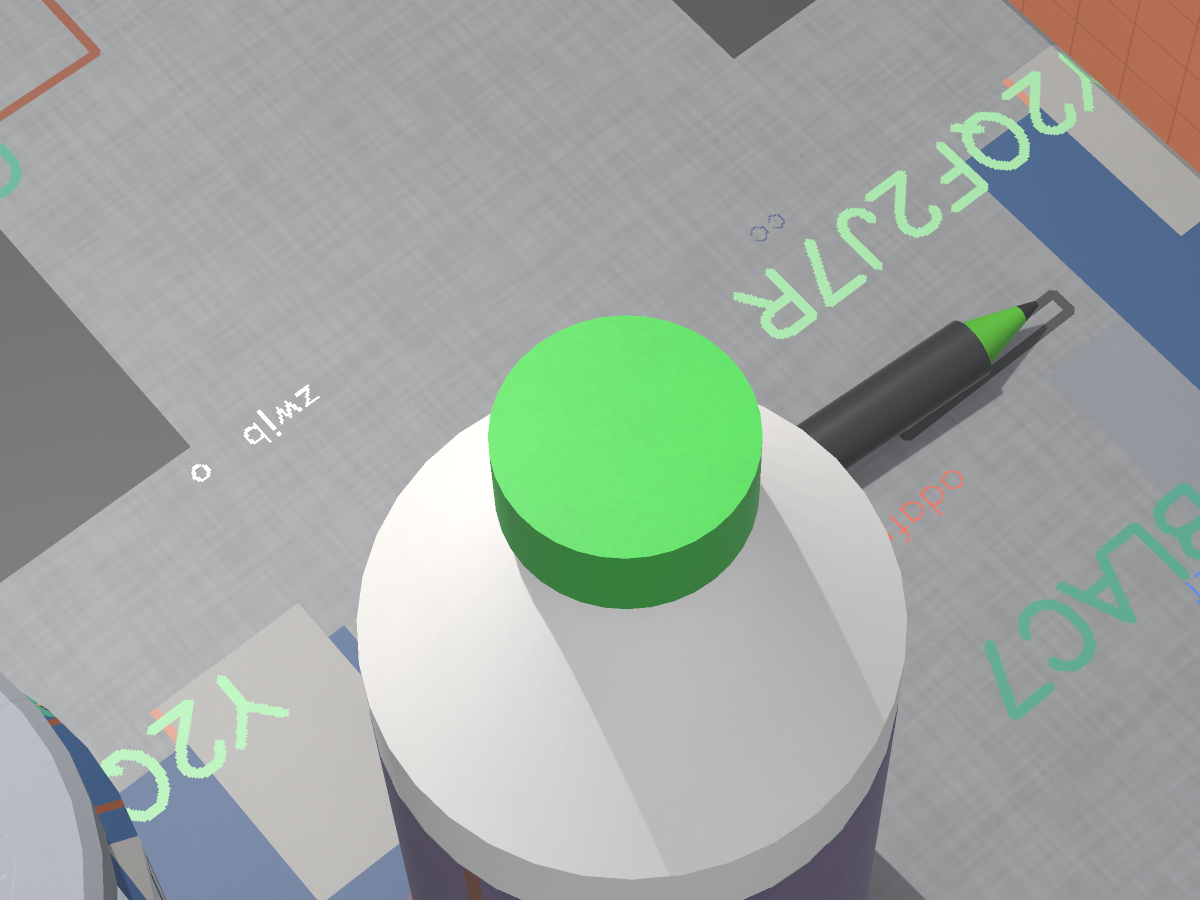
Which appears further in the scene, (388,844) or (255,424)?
(255,424)

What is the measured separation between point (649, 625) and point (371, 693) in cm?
4.4

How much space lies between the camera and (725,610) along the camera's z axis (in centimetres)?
35.0

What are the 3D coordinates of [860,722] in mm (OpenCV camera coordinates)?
(31, 33, 369)

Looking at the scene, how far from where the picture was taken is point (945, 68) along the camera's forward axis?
0.549 meters

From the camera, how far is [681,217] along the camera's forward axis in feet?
1.757

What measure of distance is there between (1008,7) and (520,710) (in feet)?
0.791

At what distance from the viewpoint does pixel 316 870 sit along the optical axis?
48.2cm

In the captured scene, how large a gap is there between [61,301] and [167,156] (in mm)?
34

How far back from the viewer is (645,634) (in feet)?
1.140

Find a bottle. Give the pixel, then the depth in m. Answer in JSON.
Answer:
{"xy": [633, 640], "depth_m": 0.348}

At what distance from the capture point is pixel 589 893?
37.0cm

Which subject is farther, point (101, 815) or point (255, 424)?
point (255, 424)

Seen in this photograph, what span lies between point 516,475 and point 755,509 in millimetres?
28

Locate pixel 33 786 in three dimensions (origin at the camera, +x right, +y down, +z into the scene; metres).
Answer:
(-0.068, 0.040, 0.368)

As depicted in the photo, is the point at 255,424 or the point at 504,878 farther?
the point at 255,424

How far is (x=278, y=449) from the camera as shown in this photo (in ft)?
1.694

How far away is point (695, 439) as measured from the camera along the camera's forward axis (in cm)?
33.6
